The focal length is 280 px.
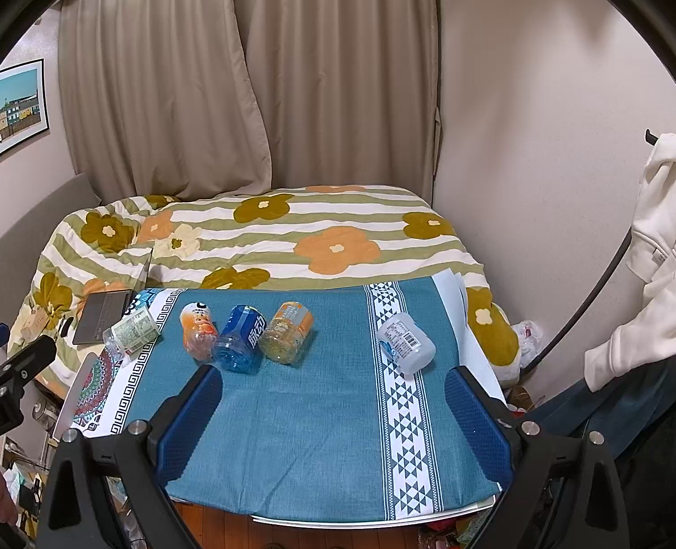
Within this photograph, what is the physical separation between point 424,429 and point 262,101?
4.781ft

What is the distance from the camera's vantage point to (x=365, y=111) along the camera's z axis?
129.2cm

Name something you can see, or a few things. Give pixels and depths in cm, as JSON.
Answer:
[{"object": "bed", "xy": [285, 237], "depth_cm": 102.4}]

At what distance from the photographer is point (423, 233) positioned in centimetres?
102.6

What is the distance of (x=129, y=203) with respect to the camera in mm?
1229

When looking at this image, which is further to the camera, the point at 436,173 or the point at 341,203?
the point at 436,173

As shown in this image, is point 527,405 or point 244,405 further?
point 527,405

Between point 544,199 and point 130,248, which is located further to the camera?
point 130,248

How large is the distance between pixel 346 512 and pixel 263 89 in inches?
60.63

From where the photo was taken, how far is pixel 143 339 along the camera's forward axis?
1.288 ft

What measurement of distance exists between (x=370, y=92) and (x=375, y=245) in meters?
0.891

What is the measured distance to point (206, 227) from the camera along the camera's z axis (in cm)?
111.7

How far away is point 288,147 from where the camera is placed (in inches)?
54.77

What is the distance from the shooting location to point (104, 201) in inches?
49.86

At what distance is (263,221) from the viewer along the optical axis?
1.112 meters

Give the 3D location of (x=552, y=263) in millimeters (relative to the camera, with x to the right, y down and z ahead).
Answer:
(662, -45, 661)

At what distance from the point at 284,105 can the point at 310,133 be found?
0.220 metres

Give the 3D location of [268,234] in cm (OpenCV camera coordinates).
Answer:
(-26.8, -15.9, 104.8)
